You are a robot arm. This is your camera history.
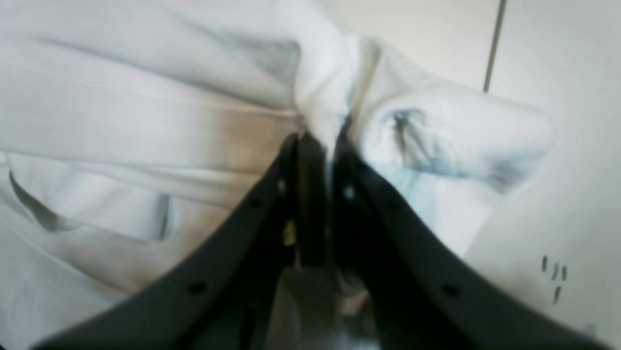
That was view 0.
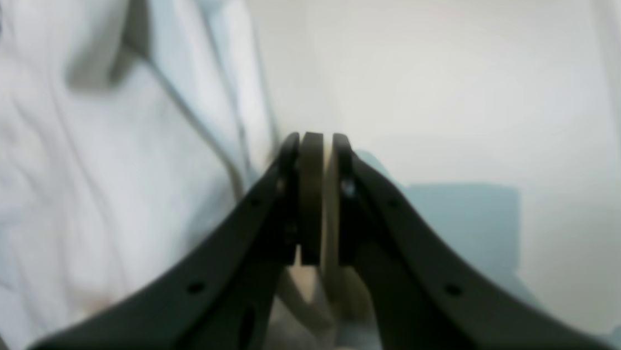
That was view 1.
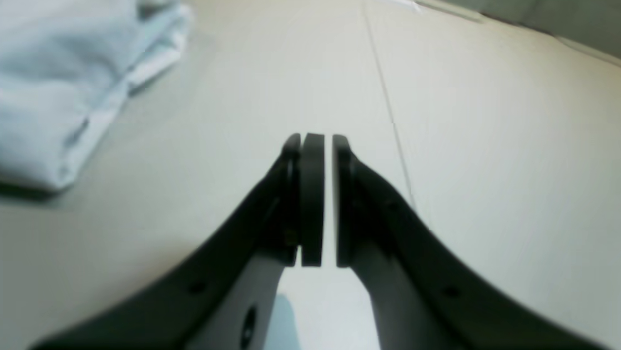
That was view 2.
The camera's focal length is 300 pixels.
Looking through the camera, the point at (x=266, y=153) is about 9 inches away.
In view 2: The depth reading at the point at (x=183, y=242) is 7 inches.
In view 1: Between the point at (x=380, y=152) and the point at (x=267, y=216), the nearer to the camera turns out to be the point at (x=267, y=216).
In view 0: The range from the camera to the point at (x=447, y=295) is 2 inches.
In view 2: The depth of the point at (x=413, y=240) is 3 inches.
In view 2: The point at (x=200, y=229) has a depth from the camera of 7 inches.
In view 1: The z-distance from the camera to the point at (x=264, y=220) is 3 inches.
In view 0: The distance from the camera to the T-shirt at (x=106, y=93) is 6 inches.
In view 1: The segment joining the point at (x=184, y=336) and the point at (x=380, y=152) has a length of 4 inches.
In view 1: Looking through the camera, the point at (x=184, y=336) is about 2 inches away.
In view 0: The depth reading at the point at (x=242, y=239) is 3 inches.
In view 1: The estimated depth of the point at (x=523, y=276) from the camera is 5 inches.
